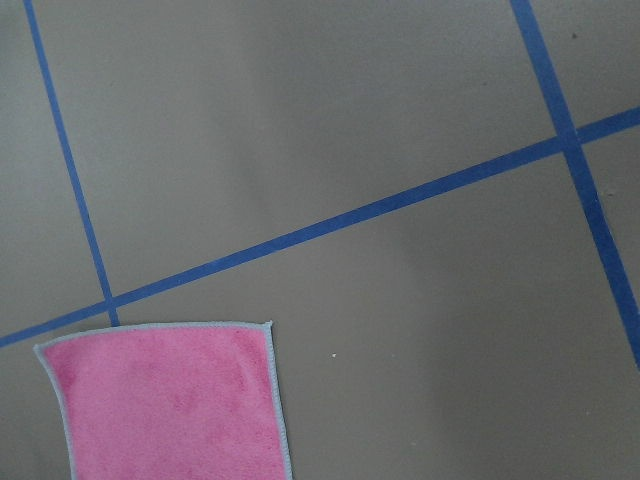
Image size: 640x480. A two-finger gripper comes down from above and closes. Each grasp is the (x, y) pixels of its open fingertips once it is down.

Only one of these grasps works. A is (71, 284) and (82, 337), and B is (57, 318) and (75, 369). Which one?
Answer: B

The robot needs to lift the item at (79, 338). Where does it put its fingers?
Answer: [[56, 321], [66, 373]]

